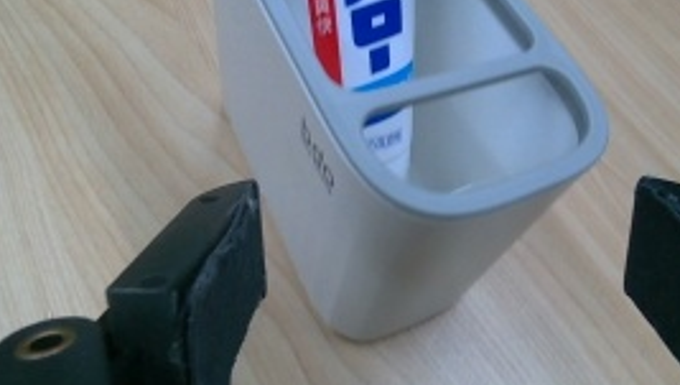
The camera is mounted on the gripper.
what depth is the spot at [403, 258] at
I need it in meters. ~0.147 m
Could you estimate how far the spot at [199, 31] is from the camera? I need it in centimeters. ~29.1 cm
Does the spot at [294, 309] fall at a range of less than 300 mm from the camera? yes
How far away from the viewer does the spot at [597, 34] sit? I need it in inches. ~13.5 in
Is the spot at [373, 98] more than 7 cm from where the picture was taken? yes
